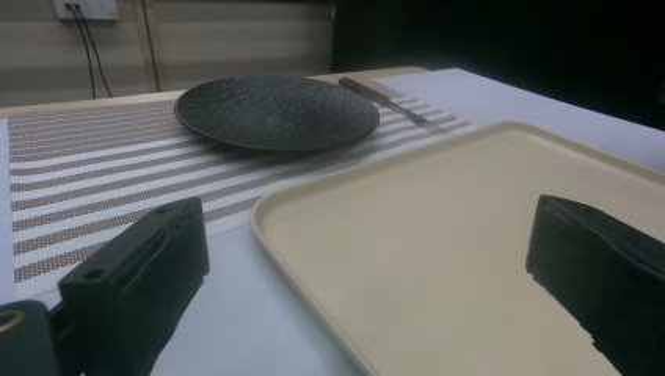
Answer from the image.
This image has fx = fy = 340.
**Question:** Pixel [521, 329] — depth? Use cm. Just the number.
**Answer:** 18.1

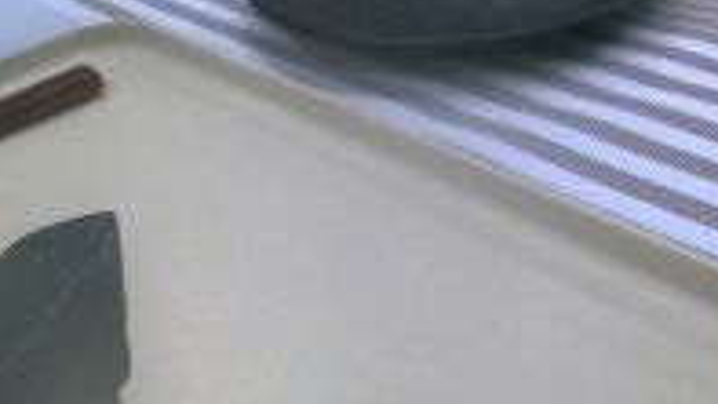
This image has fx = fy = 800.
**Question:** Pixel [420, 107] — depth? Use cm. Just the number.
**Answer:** 31.2

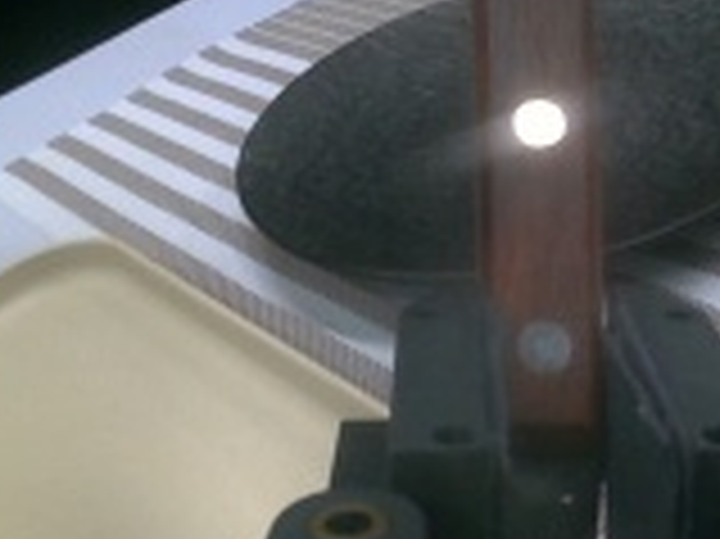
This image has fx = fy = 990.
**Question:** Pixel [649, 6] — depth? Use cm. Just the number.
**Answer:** 38.4

